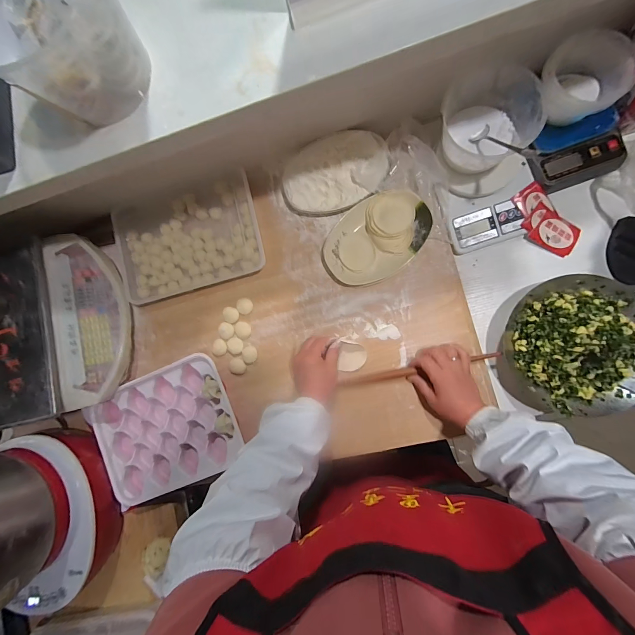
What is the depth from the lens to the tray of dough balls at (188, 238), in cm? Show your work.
Edge pixels: (121, 258), (257, 219)
True size parallel to the image plane ≈ 28.1 cm
Size in the image = sqrt((257 - 121)^2 + (258 - 219)^2) = 141 px
Focal length ≈ 300 px
Distance = focal length * true size / size in the image = 300 * 28.1 / 141 = 59.8 cm
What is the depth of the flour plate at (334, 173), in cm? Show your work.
Edge pixels: (283, 200), (387, 148)
True size parallel to the image plane ≈ 21.3 cm
Size in the image = sqrt((387 - 283)^2 + (200 - 148)^2) = 116 px
Distance = focal length * true size / size in the image = 300 * 21.3 / 116 = 55.1 cm
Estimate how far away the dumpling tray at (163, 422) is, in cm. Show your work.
Edge pixels: (102, 456), (231, 405)
True size parallel to the image plane ≈ 26.9 cm
Size in the image = sqrt((231 - 102)^2 + (456 - 405)^2) = 139 px
Distance = focal length * true size / size in the image = 300 * 26.9 / 139 = 58.1 cm
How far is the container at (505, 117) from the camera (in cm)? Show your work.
Edge pixels: (489, 66), (489, 170)
True size parallel to the image plane ≈ 16.7 cm
Size in the image = 170 - 66 = 104 px
Distance = focal length * true size / size in the image = 300 * 16.7 / 104 = 48.2 cm
